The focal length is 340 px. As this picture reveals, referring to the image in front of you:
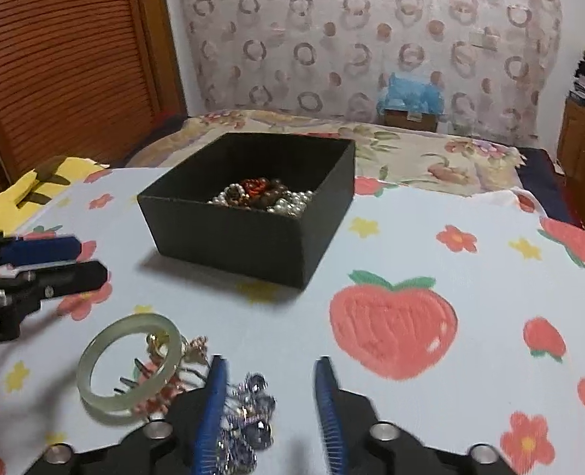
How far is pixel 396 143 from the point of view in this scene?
1.15 meters

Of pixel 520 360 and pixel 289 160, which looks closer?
pixel 520 360

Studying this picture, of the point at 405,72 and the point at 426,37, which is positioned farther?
the point at 405,72

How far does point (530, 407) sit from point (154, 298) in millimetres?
250

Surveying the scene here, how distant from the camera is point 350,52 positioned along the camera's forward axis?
69.90 inches

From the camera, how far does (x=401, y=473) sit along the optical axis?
0.187 feet

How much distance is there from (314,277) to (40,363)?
0.21 metres

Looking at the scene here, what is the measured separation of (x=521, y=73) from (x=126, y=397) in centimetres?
217.6

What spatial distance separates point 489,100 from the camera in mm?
1614

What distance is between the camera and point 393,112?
173.2cm

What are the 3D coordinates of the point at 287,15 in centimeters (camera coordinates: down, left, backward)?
(-136.5, 0.6, -173.0)

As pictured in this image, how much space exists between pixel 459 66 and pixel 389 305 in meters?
1.98

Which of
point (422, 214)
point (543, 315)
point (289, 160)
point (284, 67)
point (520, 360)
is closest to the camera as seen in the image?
point (520, 360)

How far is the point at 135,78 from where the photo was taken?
1.11m

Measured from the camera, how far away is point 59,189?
0.62 meters

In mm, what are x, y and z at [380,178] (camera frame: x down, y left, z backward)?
(-179, -259, -965)

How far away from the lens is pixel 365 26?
1655mm

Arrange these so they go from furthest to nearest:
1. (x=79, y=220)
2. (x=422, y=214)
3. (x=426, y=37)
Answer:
(x=426, y=37) > (x=79, y=220) > (x=422, y=214)

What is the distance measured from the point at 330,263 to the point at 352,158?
9.1 centimetres

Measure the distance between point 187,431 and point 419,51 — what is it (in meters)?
2.10

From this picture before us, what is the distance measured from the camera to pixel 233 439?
5.00 inches

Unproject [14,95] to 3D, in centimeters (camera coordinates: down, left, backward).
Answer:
(-44.2, 75.8, -64.0)

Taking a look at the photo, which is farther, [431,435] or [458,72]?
[458,72]
